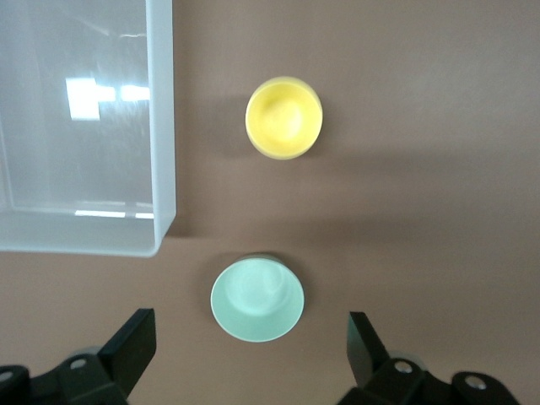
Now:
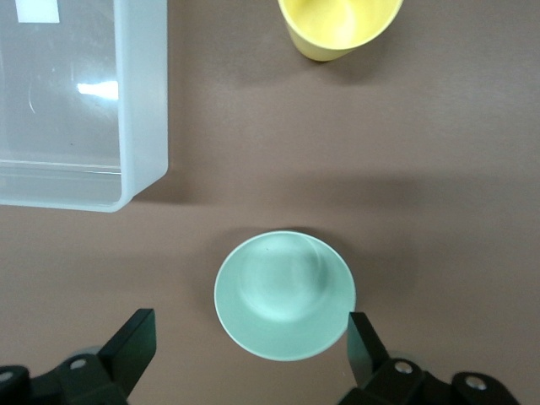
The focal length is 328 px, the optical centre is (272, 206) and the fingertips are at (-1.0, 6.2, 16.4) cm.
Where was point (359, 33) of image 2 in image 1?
[301, 135]
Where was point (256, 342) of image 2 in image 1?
[240, 331]
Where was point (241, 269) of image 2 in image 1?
[228, 282]
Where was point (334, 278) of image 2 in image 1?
[291, 287]
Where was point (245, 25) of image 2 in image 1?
[227, 119]
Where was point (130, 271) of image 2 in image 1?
[150, 284]
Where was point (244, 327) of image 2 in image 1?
[231, 321]
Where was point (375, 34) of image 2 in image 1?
[308, 145]
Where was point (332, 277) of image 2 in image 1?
[290, 287]
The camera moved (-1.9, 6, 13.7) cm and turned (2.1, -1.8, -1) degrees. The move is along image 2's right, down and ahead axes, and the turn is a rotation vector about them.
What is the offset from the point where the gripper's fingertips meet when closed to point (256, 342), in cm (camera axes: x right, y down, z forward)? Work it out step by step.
Same point in image 1: (240, 331)
Lens distortion: small
Without the rotation = (240, 331) rotated by (-2.1, 1.8, 1) degrees = (248, 344)
Parallax in x = 248 - 256 = -8 px, too small to triangulate
Estimated depth ≈ 29.9 cm
Right of the camera ≈ -1.5 cm
Down from the camera ≈ 12.6 cm
Offset = (right, down, depth) - fingertips = (-1.5, 12.6, 29.9) - (-1.0, 6.2, 16.4) = (-0.5, 6.4, 13.5) cm
Would closing now pinch that exact spot? no
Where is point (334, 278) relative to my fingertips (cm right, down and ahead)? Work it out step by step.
Same point in image 1: (291, 287)
Lens distortion: small
Without the rotation = (291, 287) rotated by (-2.1, 1.8, 1) degrees = (300, 300)
Parallax in x = 300 - 334 = -34 px
Pixels from centre = 300 - 272 = 28 px
Depth = (focal length · move right - pixels from centre · move ahead) / parallax = (328 · (-1.9) - 28 · 13.7) / (-34) = (-623.2 - 383.6) / (-34) = -1006.8 / (-34) = 29.6 cm
Right of the camera = (x - centre x) · depth / focal length = (334 - 272) · 29.6 / 328 = 5.6 cm
Down from the camera = (y - centre y) · depth / focal length = (278 - 206) · 29.6 / 328 = 6.5 cm
Offset = (right, down, depth) - fingertips = (5.6, 6.5, 29.6) - (-1.0, 6.2, 16.4) = (6.6, 0.3, 13.2) cm
Would closing now pinch that exact spot? no
